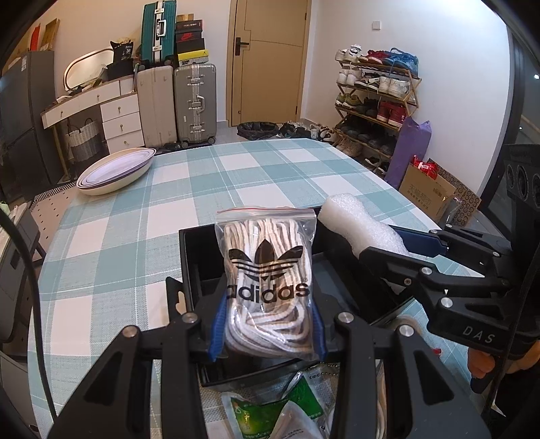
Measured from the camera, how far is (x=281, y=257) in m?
0.119

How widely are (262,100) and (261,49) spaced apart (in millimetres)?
632

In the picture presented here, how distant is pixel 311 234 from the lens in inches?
5.45

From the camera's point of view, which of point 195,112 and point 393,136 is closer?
point 393,136

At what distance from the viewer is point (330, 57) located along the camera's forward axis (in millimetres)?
1601

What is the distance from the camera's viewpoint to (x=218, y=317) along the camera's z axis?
0.262 feet

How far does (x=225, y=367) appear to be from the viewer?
0.136 metres

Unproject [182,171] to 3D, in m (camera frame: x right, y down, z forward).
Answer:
(-0.176, -0.108, 0.385)

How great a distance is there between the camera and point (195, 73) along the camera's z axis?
1.231 m

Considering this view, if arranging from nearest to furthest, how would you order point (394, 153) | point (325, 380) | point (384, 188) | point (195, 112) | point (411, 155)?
point (325, 380), point (384, 188), point (411, 155), point (394, 153), point (195, 112)

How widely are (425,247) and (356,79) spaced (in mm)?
1634

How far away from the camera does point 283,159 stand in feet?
1.479

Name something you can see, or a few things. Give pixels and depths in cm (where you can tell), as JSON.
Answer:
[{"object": "table", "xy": [135, 236], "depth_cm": 24.2}, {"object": "lace bag", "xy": [267, 270]}]

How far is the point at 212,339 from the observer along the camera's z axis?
0.227ft

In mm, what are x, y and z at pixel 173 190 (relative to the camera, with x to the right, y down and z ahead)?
(-166, -60, 333)

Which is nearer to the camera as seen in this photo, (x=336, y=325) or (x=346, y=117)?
(x=336, y=325)

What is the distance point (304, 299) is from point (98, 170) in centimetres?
51.1

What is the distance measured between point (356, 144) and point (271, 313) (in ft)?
6.087
